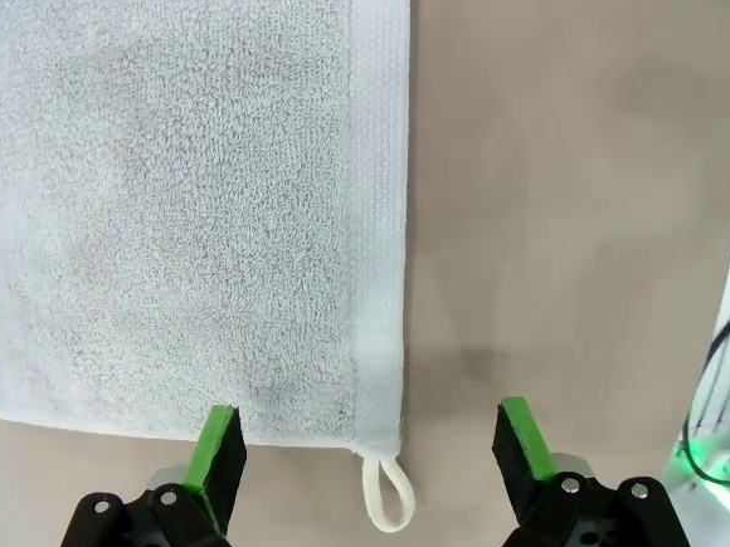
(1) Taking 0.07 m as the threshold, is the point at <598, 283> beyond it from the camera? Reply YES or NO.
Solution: YES
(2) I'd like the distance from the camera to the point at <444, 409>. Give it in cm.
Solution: Somewhere near 15.8 cm.
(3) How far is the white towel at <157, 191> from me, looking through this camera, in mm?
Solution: About 134 mm from the camera.
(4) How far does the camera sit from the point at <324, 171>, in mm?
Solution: Roughly 133 mm from the viewpoint.
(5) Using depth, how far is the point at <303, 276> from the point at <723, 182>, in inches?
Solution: 6.2 in or so.
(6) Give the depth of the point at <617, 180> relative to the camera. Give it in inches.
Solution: It's 5.3 in away.
